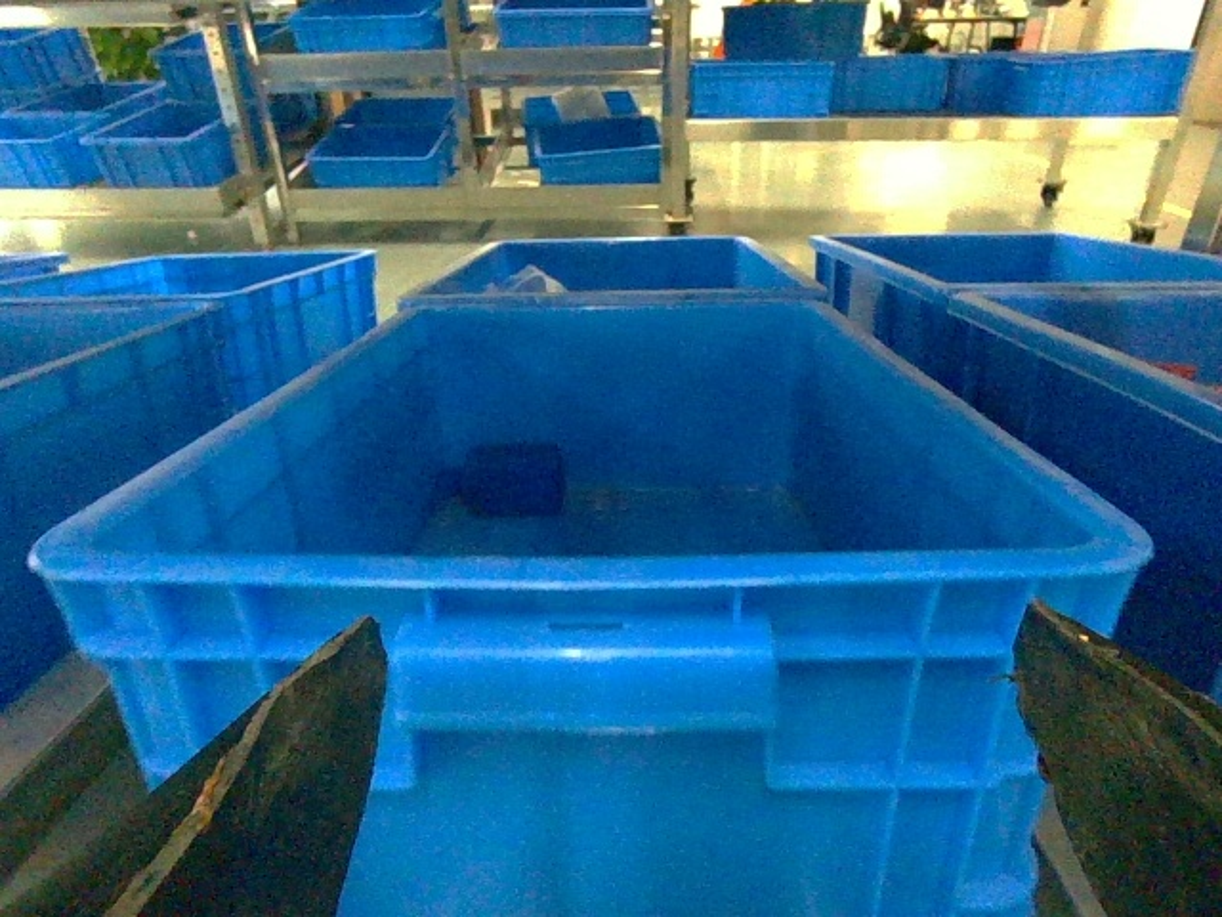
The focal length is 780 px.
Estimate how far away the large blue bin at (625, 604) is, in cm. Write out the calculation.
True span ≈ 29.6 cm
Edge pixels: (62, 604), (1119, 604)
Span in the image = 1119 − 62 = 1057 px
Distance = focal length × true span / span in the image = 780 × 29.6 / 1057 = 21.8 cm
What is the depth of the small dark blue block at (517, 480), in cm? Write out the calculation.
True span ≈ 7.6 cm
Edge pixels: (463, 480), (564, 480)
Span in the image = 564 − 463 = 101 px
Distance = focal length × true span / span in the image = 780 × 7.6 / 101 = 58.7 cm
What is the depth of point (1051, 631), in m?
0.094
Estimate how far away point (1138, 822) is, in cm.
7.9
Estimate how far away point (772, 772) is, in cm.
23.0
